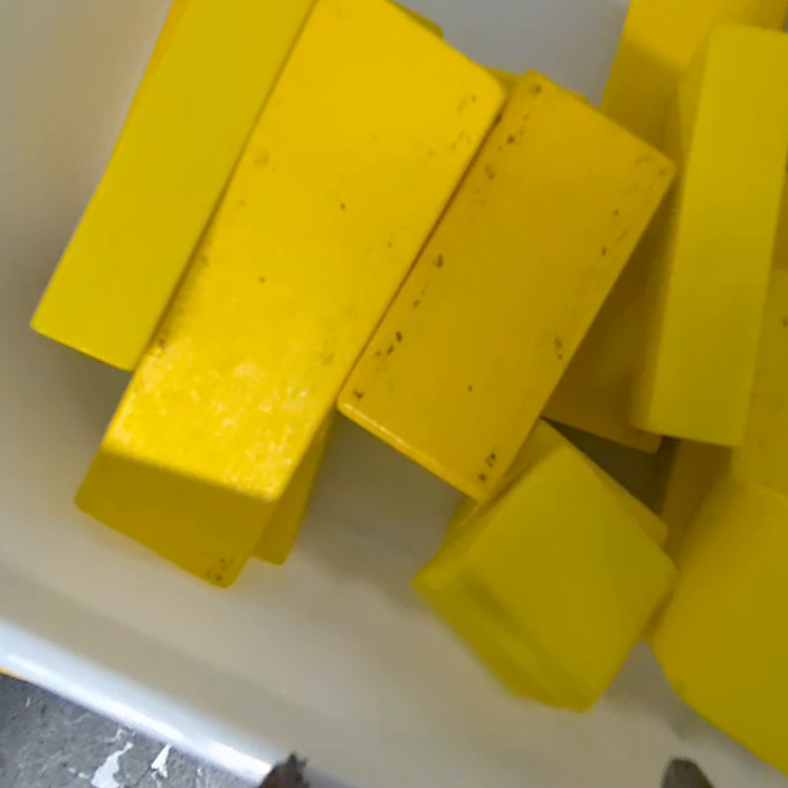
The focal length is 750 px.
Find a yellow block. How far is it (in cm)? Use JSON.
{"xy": [449, 385], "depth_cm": 11.8}
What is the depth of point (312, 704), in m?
0.109
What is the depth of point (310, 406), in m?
0.118
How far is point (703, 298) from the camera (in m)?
0.118
